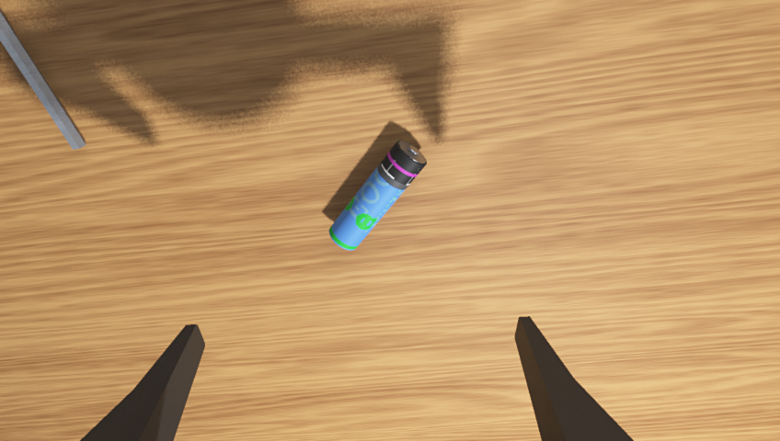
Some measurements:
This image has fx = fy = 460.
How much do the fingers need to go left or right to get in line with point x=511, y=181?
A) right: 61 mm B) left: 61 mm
A
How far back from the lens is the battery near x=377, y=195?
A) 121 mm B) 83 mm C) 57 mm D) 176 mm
D
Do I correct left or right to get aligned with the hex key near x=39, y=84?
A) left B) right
A
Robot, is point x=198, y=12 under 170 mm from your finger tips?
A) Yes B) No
A
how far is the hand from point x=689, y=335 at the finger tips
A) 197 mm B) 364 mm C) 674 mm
A
